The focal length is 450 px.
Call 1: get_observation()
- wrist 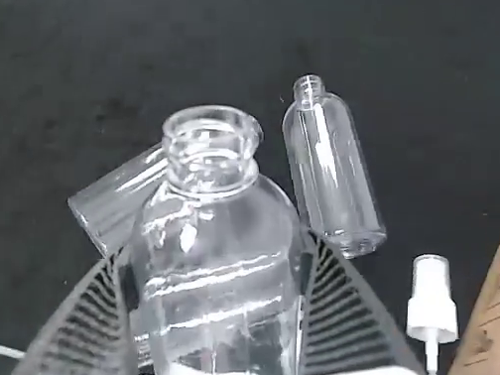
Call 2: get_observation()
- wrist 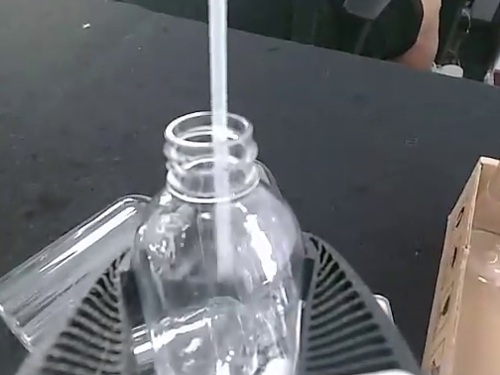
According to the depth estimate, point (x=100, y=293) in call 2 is 4 inches from the camera.
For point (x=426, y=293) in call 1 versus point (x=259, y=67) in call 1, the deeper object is point (x=259, y=67) in call 1.
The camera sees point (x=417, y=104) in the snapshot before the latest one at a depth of 12 inches.
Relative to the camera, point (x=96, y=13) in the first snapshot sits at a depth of 13 inches.
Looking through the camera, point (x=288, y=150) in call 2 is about 14 inches away.
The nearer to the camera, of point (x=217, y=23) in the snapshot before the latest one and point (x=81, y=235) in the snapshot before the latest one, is point (x=81, y=235) in the snapshot before the latest one.
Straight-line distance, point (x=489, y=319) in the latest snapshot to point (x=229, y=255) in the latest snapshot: 8 inches.
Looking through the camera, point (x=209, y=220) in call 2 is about 4 inches away.
